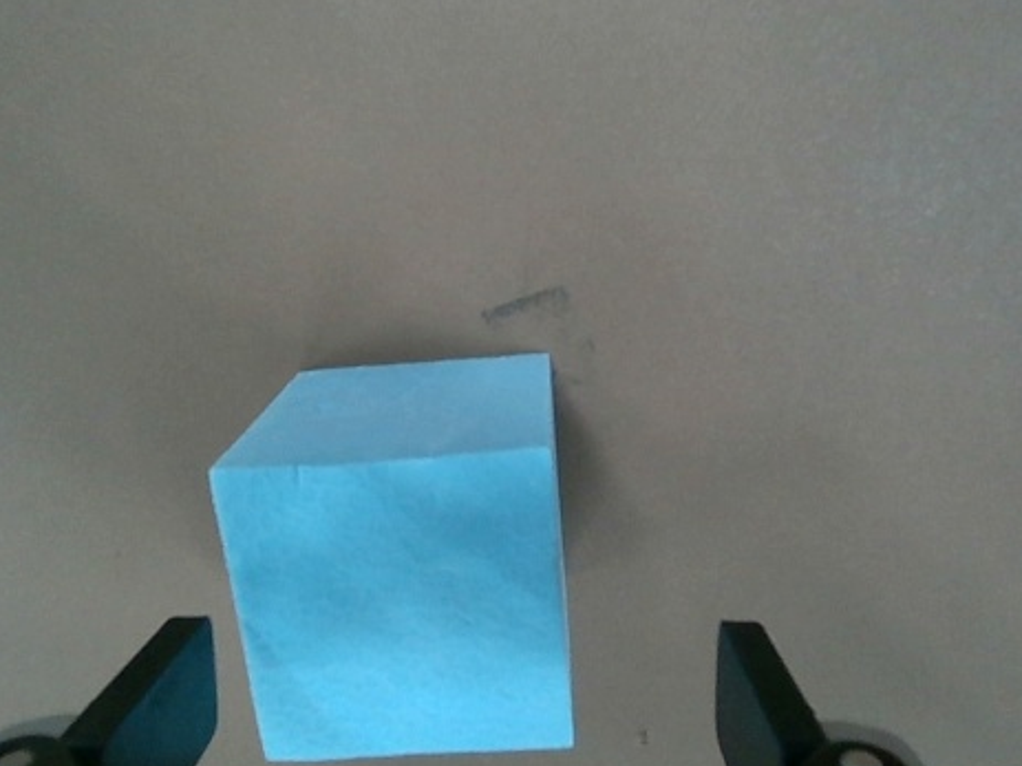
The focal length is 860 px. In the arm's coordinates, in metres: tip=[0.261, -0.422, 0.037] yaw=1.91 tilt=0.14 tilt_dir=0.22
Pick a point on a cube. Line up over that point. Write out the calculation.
Cube: pixel (402, 568)
Spot straight below the gripper: (465, 668)
Gap right in the picture ≈ -0.008 m
Gap up in the picture ≈ 0.028 m
Picture right, in the arm's axes = (cos(yaw), sin(yaw)) = (cos(1.91), sin(1.91)) = (-0.333, 0.943)
Picture up, in the arm's axes = (-sin(yaw), cos(yaw)) = (-0.943, -0.333)
Move = gap right × picture right + gap up × picture up = -0.008 × (-0.333, 0.943) + 0.028 × (-0.943, -0.333) = (-0.024, -0.017) m
Goal = tip + move = (0.261, -0.422) + (-0.024, -0.017) = (0.237, -0.439) m
Length of the move = √((-0.024)² + (-0.017)²) = 0.029 m
Lined up to begin with (within 0.02 m)? 0.029 ≥ 0.02, so no
